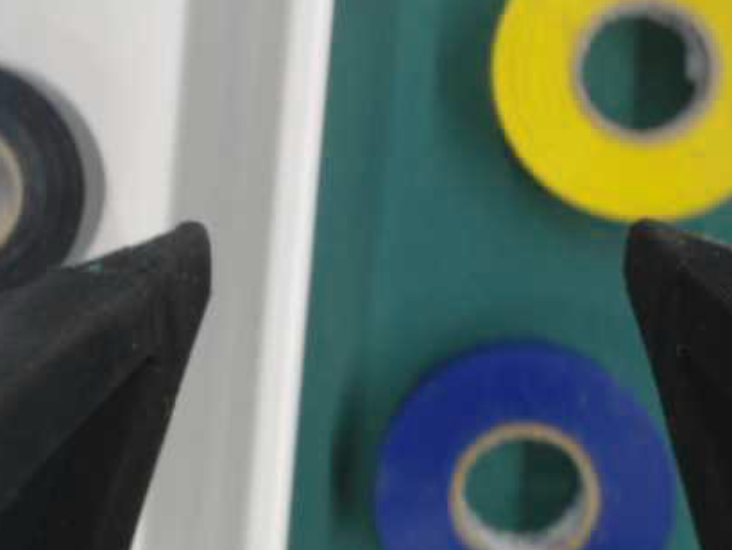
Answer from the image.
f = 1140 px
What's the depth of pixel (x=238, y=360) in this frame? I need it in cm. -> Approximately 29.3 cm
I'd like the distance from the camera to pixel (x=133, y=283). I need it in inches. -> Approximately 5.4 in
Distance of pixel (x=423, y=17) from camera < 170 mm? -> No
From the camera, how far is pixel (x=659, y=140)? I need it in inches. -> Approximately 10.9 in
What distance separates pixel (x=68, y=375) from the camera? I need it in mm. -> Approximately 119 mm
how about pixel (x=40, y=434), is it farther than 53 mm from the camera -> Yes
